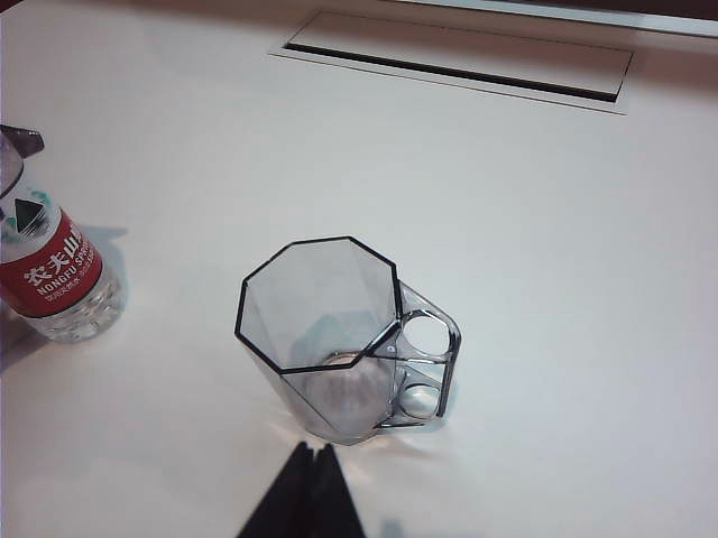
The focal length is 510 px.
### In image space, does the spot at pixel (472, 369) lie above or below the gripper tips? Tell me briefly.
The spot at pixel (472, 369) appears above the gripper tips in the image.

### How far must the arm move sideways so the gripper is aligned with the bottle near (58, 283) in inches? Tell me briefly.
From here, 7.4 in to the left.

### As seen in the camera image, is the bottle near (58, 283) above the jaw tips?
Yes.

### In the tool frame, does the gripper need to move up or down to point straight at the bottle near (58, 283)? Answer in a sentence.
Move down.

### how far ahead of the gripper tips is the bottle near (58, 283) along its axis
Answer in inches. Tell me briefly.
Something like 8.0 in.

